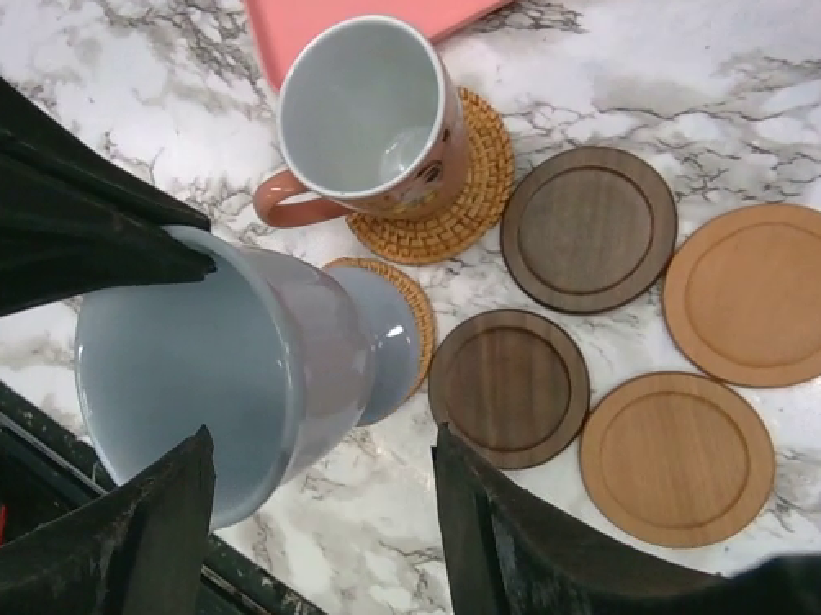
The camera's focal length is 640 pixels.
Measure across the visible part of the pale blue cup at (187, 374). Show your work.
Physical span ≈ 9.1 cm
Edge pixels: (75, 345), (359, 418)
Span in pixels = √((359 - 75)² + (418 - 345)²) = 293 px
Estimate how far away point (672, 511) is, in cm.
32.6
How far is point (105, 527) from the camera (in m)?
0.091
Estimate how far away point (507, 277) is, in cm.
36.5
